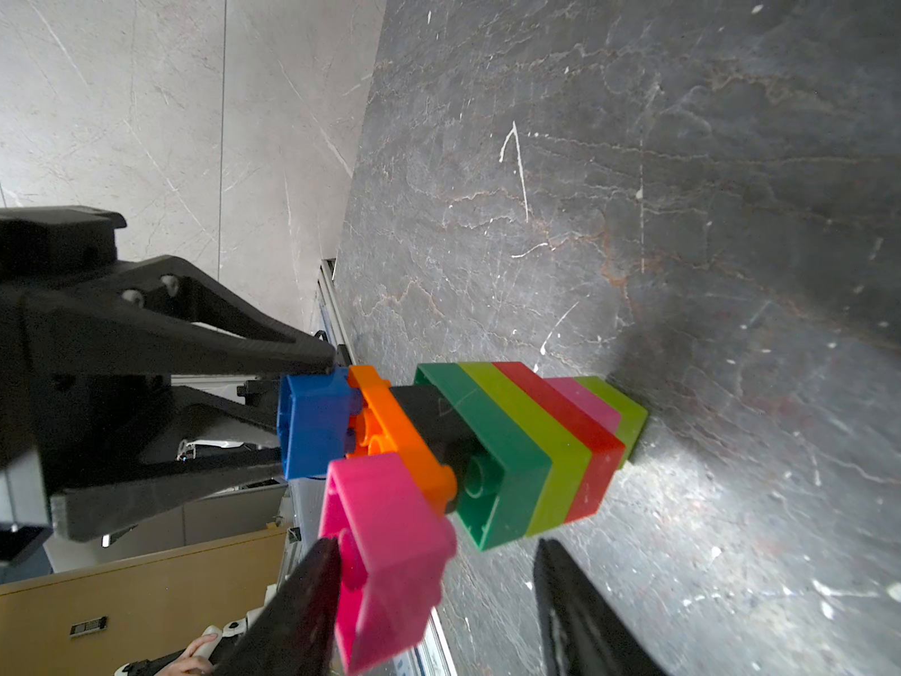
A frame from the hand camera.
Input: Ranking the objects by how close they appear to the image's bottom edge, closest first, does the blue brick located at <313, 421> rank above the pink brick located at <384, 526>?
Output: no
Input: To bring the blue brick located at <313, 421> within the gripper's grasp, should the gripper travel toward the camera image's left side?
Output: yes
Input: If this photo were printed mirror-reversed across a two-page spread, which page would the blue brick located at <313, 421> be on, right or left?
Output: right
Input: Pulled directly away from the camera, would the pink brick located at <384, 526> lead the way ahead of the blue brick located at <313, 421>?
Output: no
